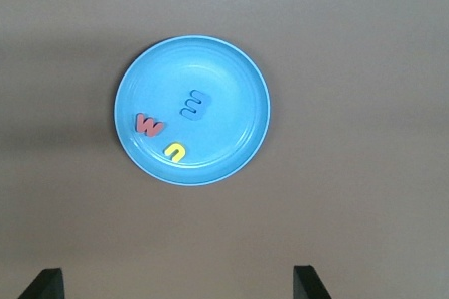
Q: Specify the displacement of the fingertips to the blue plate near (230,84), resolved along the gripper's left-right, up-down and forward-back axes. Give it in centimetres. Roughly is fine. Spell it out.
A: Five centimetres right, eight centimetres up, thirty-five centimetres forward
